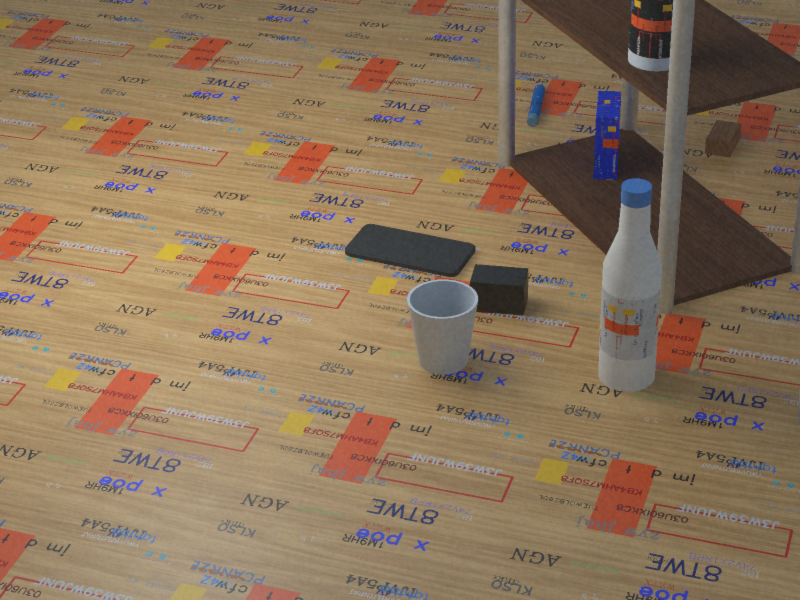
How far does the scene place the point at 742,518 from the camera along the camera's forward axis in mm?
1604

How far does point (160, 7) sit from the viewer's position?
104.52 inches

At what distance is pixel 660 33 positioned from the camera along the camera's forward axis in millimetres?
1828

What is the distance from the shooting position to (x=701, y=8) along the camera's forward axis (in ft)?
6.525

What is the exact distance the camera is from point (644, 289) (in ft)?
5.607

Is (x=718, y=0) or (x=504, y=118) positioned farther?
(x=718, y=0)

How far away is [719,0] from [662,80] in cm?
83.9

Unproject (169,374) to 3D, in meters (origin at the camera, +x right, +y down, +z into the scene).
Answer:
(-0.249, 0.081, 1.828)

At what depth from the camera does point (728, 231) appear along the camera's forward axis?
6.648ft

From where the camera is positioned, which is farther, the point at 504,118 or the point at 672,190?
the point at 504,118

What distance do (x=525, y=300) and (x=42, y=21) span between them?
1.088 metres

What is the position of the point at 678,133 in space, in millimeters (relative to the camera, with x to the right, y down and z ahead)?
(292, -174, 1772)

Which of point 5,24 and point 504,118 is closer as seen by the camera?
point 504,118

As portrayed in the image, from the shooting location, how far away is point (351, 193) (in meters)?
2.146

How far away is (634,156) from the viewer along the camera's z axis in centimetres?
218.9

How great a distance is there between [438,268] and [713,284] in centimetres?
31.7

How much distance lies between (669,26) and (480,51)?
68.7 centimetres
